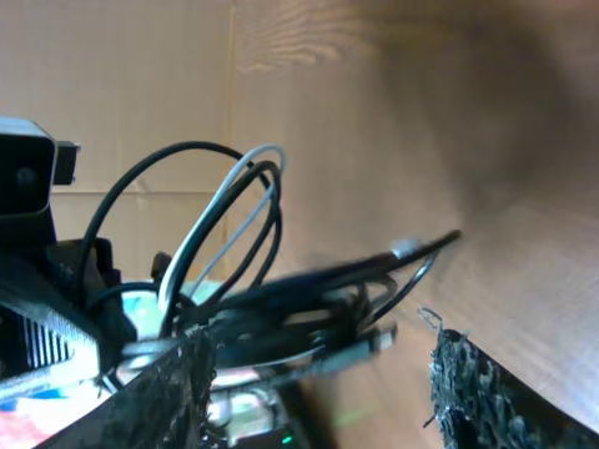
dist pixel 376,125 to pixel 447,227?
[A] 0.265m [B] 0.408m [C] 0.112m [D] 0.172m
C

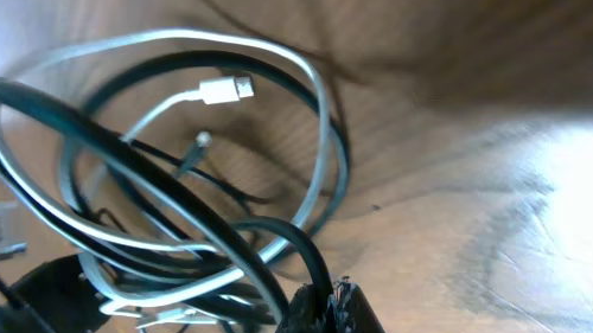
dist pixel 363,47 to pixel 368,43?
0.003m.

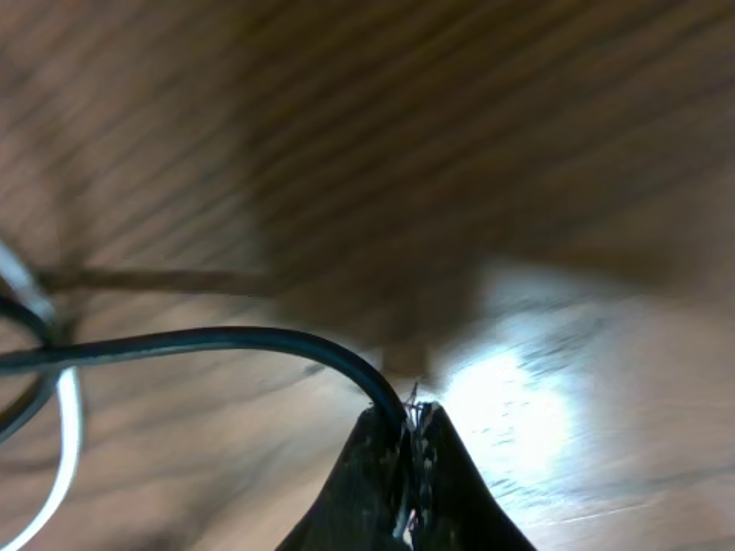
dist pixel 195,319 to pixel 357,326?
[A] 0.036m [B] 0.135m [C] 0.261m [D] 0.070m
A

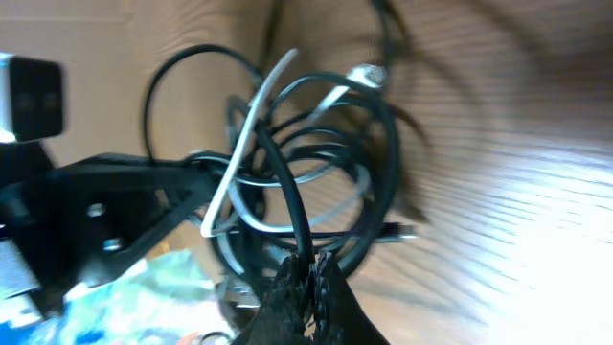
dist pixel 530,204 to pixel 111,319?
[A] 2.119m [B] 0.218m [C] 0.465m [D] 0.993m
D

